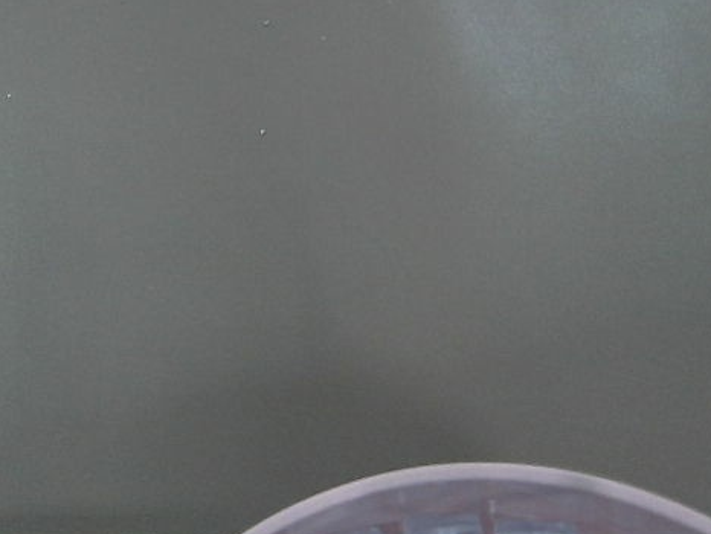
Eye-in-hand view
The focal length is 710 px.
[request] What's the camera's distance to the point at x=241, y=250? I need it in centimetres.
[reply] ~28.8cm
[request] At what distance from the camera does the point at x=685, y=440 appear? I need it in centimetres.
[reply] ~24.8cm
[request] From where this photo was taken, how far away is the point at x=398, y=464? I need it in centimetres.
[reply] ~25.5cm
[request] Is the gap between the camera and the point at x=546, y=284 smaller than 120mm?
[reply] Nope
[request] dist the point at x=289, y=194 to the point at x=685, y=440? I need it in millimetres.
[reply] ~174mm
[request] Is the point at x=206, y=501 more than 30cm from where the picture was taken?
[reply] Nope
